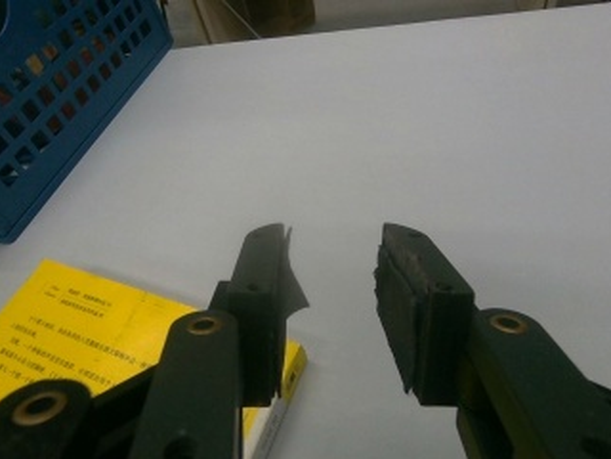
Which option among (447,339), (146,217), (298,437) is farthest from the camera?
(146,217)

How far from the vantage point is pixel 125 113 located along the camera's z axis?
0.340 m

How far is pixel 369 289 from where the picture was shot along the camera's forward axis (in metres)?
0.187

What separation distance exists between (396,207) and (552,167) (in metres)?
0.081

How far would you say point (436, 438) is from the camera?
0.144 meters

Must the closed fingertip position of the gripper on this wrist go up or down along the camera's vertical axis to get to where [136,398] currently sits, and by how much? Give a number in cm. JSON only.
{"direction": "down", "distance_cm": 2.0}

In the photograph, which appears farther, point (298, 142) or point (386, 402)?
point (298, 142)

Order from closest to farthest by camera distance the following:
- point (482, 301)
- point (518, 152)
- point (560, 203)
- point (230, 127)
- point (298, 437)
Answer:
point (298, 437) → point (482, 301) → point (560, 203) → point (518, 152) → point (230, 127)

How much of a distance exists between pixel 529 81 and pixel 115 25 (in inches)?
12.51

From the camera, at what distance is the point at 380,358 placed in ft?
0.545

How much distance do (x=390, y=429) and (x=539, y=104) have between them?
205 mm

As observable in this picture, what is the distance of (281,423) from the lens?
157 millimetres

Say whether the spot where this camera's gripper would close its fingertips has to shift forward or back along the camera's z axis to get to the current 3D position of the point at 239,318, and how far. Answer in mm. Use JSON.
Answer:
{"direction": "back", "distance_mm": 39}

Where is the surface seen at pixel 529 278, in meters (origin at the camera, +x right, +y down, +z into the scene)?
(0.094, 0.020, 0.176)

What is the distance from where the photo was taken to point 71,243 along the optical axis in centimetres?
24.8

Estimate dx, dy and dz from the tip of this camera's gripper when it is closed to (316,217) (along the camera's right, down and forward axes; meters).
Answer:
(-0.001, -0.013, 0.109)

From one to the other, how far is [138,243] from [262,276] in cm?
18.0

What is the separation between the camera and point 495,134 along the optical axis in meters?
0.236

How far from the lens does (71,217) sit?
0.264 meters

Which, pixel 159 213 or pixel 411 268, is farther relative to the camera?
pixel 159 213

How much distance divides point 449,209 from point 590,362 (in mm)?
87

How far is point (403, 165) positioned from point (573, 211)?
0.085 m

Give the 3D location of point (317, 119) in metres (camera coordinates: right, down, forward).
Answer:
(0.008, -0.074, 0.279)

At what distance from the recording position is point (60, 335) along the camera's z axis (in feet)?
0.585

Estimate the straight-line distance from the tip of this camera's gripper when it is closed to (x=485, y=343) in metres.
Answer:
0.053

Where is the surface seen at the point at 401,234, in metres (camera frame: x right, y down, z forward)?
(0.022, 0.001, 0.096)

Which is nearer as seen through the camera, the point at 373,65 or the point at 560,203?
the point at 560,203
